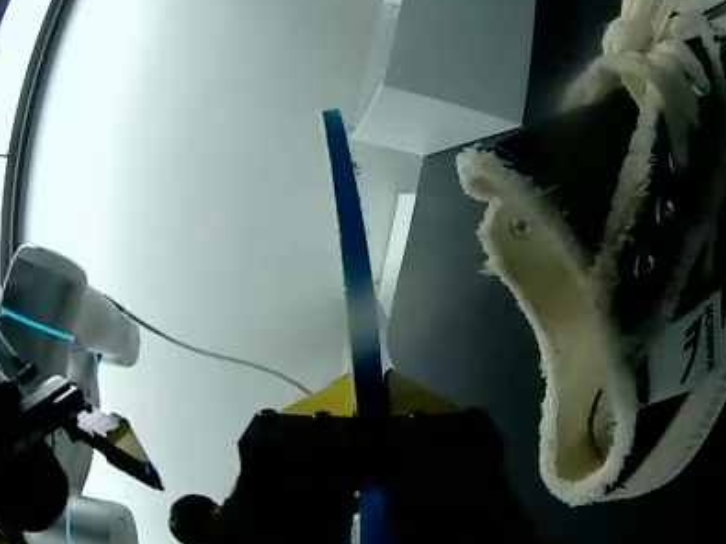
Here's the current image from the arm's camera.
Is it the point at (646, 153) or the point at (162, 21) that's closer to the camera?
the point at (646, 153)
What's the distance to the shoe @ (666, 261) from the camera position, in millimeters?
84 mm
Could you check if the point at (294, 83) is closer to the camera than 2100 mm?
yes
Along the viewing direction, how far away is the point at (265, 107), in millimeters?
1413 mm
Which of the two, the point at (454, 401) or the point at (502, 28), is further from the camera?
the point at (454, 401)
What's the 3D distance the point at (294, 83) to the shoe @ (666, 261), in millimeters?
1557 mm
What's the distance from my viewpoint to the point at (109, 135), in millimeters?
1368 mm
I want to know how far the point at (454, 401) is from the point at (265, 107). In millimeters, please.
1380 mm
